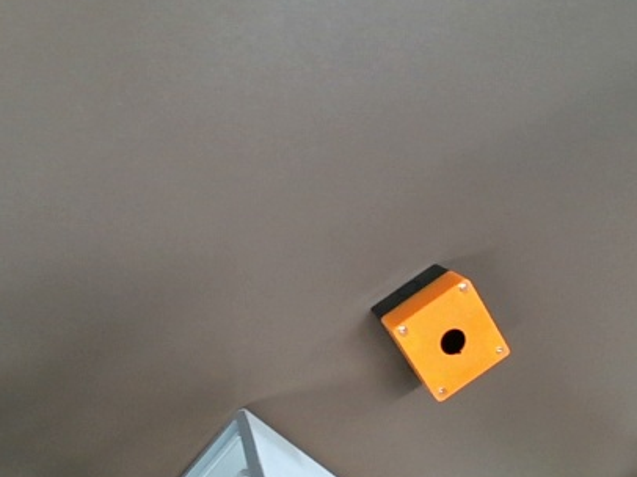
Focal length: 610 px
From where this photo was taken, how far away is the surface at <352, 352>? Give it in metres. 0.523 m
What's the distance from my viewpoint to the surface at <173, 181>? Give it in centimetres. 47.2 cm
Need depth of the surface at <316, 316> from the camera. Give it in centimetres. 51.1 cm
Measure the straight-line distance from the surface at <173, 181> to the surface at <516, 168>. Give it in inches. 11.2 in
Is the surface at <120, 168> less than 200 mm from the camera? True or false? false
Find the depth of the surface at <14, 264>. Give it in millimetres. 460 mm
